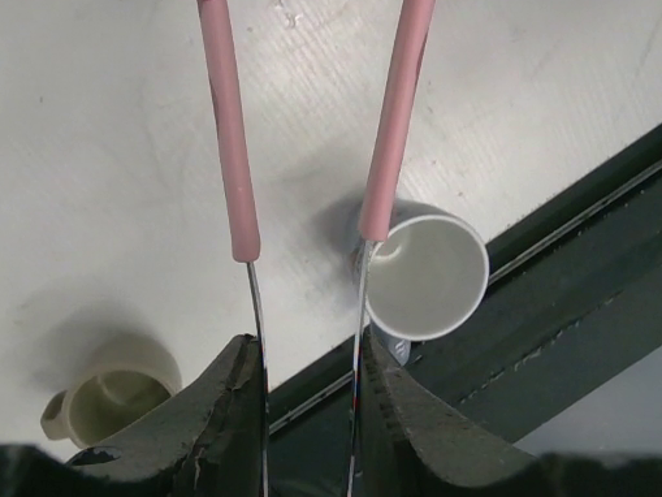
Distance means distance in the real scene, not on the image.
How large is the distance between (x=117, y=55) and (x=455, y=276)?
218mm

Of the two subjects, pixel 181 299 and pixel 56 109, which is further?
pixel 181 299

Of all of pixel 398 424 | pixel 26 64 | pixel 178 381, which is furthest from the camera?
pixel 178 381

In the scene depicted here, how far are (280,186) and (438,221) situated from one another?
10.9cm

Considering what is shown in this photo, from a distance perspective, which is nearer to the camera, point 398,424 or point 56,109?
point 398,424

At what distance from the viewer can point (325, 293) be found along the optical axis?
376 millimetres

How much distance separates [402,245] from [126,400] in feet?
0.60

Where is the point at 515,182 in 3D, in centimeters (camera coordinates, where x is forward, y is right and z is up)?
(38.2, 12.3, 4.4)

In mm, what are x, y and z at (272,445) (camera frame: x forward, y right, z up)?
(404, -43, -144)

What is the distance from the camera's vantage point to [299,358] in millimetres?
386

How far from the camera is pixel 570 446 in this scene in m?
0.46

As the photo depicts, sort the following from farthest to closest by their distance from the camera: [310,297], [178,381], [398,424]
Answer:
[310,297], [178,381], [398,424]

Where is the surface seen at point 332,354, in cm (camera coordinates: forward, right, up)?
(39.4, 0.1, -7.4)

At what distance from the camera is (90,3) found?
299mm

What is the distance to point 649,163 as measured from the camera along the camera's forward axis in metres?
0.41

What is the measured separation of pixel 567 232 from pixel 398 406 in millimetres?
360

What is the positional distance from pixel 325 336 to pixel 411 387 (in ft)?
0.94

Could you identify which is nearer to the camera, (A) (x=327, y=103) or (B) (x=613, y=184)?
(A) (x=327, y=103)

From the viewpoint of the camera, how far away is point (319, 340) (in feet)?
1.26

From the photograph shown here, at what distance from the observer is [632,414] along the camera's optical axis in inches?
18.33

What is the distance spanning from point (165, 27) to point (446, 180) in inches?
7.54

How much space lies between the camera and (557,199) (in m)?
0.40

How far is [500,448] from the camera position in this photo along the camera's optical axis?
0.247 ft
